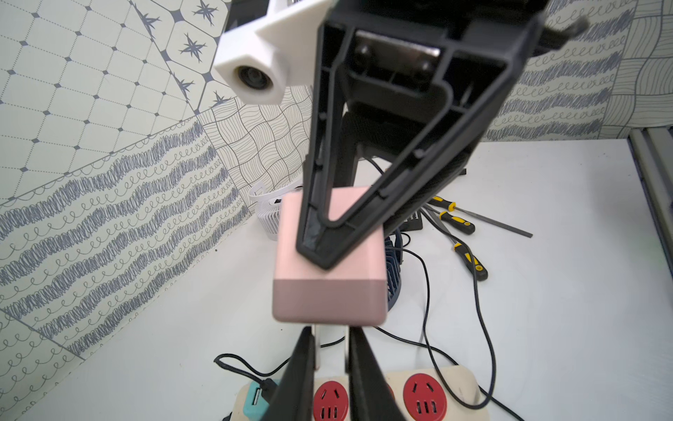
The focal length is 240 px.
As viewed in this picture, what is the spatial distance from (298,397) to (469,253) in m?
0.34

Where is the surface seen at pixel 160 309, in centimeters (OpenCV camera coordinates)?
(-34.3, 19.6, 47.2)

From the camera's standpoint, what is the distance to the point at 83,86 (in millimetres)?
406

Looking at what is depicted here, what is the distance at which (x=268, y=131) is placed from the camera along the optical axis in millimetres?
696

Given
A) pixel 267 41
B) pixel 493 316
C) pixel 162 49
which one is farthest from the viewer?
pixel 162 49

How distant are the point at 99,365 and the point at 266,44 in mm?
583

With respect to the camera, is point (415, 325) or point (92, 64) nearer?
point (415, 325)

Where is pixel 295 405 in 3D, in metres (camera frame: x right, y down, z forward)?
(-0.009, 0.047, 0.059)

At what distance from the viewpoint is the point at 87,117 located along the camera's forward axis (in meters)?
0.41

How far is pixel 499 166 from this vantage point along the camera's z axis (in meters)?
0.49

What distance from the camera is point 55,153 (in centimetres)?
39.1

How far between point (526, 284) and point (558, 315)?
0.135 ft

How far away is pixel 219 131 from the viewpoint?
589 millimetres

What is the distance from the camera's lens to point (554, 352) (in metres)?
0.23

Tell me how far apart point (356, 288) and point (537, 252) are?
0.37 meters

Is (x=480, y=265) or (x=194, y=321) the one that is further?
(x=194, y=321)

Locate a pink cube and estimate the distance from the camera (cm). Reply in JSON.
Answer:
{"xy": [328, 299], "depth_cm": 7.6}

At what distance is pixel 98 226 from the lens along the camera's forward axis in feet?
1.44
